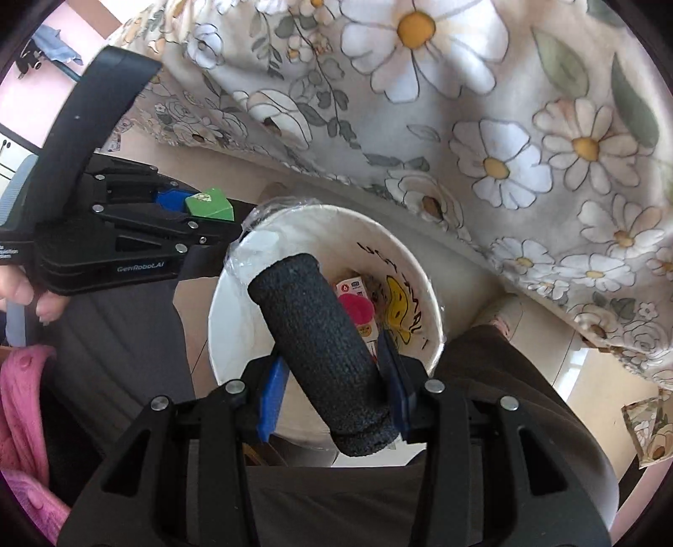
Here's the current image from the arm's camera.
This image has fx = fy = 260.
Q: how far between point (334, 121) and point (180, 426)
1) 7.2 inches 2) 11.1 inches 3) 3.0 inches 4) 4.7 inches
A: 1
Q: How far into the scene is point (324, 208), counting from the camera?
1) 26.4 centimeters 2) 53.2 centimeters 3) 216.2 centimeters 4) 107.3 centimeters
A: 1
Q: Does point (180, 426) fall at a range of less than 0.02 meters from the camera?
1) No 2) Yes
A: 1
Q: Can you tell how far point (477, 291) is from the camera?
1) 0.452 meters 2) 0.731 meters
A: 1
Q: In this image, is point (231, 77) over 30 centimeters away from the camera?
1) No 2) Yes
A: 1
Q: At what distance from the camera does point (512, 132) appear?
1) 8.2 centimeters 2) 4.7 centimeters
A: 1
